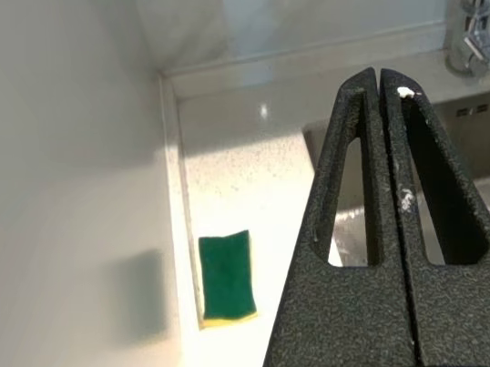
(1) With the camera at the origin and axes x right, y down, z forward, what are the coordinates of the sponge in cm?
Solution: -11.5, 15.5, 64.0
